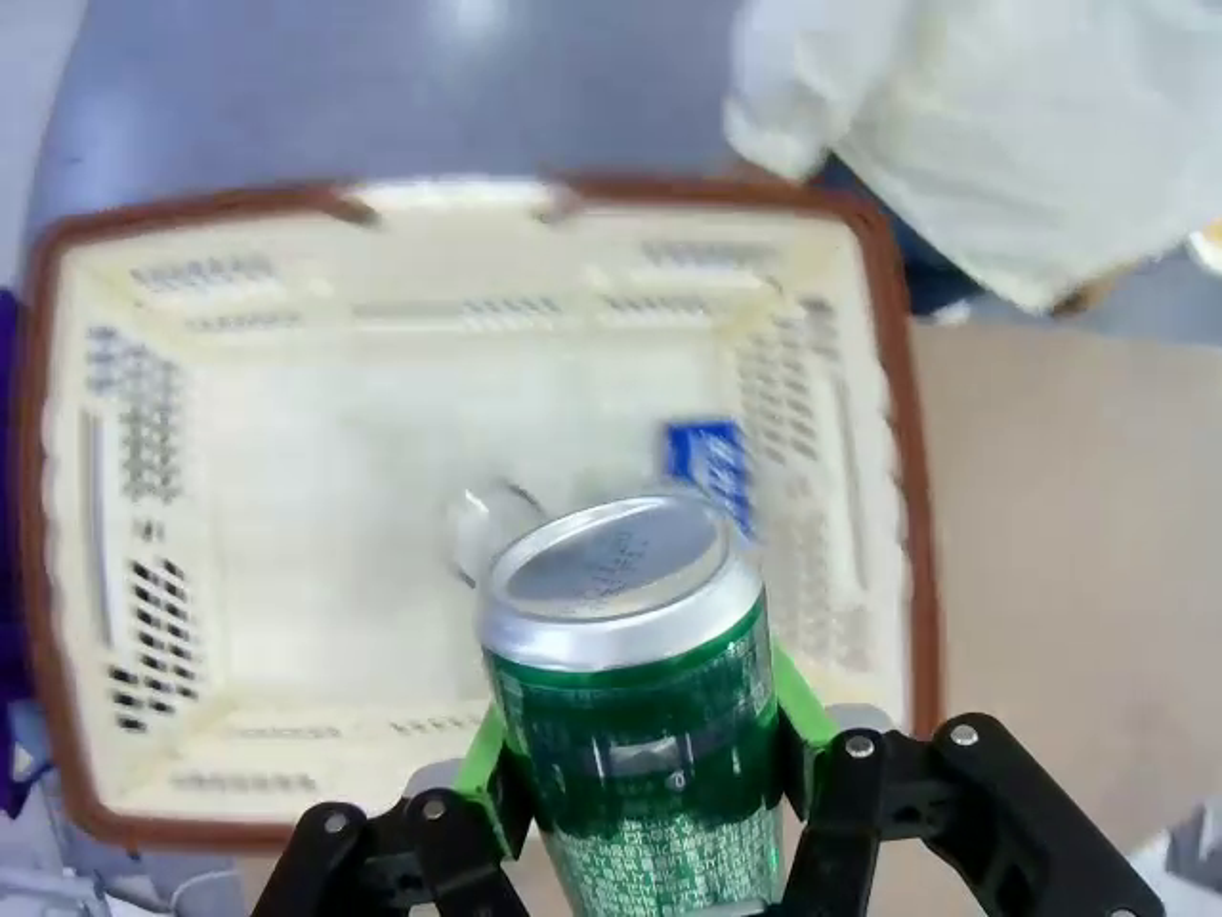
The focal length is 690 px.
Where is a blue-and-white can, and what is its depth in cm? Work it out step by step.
Pixel: (705, 469)
Edges: (675, 480), (749, 476)
Size in pixels = sqrt((749 - 675)^2 + (480 - 476)^2) = 74 px
Actual size: about 4.8 cm
Distance = focal length * actual size / size in pixels = 690 * 4.8 / 74 = 44.8 cm
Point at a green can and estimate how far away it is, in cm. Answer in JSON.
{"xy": [631, 717], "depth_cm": 10.2}
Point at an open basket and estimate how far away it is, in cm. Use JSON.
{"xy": [115, 480], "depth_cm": 26.8}
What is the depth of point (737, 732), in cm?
10.8
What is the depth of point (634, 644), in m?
0.101
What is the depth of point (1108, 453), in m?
0.592
